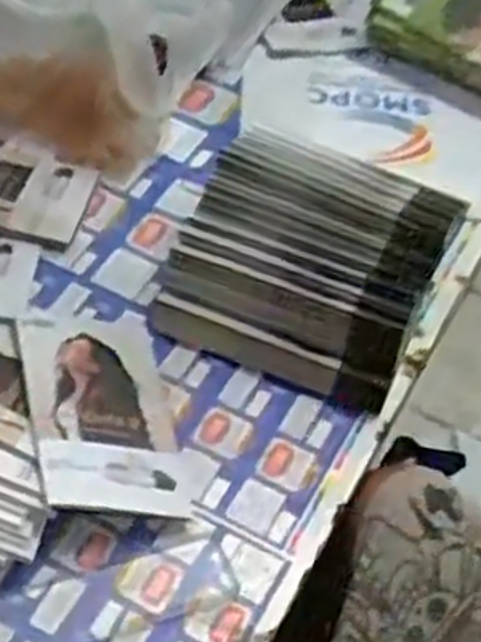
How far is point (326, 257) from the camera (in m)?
0.734
